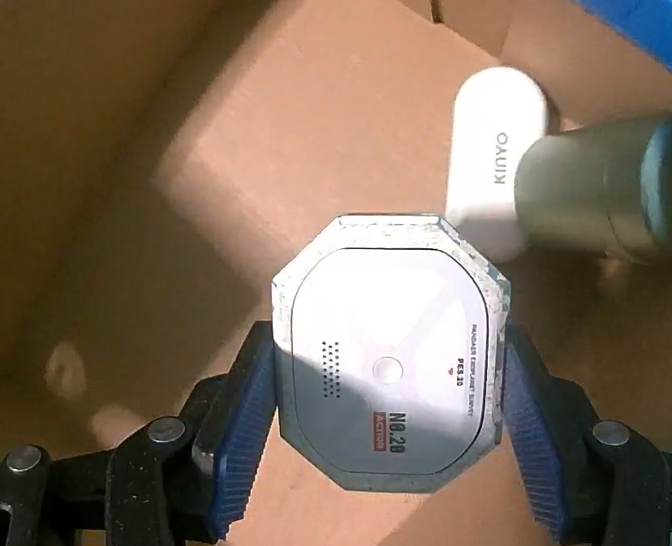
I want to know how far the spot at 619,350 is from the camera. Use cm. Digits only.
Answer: 13.9
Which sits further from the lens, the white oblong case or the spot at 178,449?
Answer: white oblong case
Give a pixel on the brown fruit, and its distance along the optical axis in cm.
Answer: no brown fruit visible
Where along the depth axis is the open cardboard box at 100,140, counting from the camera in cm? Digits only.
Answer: 21.3
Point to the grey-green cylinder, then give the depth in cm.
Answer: 619,189, 11.5 cm
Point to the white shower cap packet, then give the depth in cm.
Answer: no white shower cap packet in this image
